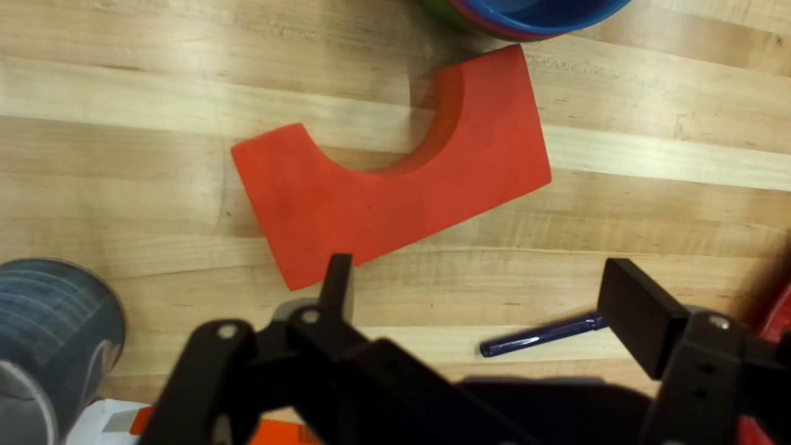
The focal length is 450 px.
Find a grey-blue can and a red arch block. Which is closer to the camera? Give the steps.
Grey-blue can: at (56, 328), depth ≈ 17.9 cm
Red arch block: at (395, 207), depth ≈ 22.1 cm
Comparison: 17.9 < 22.1
Closer to the camera: grey-blue can
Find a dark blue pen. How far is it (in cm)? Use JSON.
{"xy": [537, 335], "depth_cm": 30.3}
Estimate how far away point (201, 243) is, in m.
0.237
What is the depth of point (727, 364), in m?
0.091
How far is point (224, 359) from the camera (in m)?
0.095
